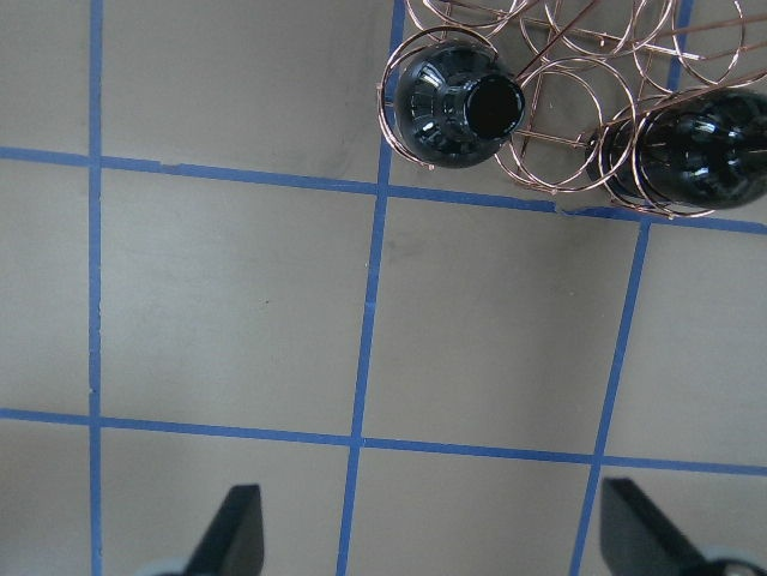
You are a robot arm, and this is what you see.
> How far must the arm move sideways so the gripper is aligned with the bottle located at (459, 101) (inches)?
right 0.7 in
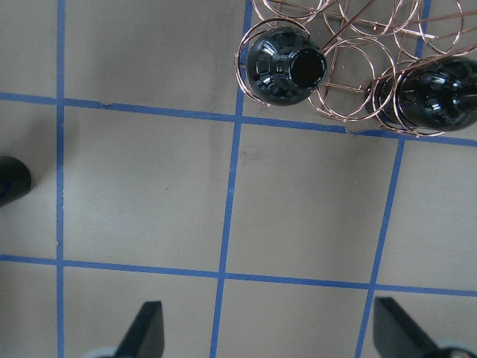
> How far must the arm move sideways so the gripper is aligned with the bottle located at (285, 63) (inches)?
right 0.8 in
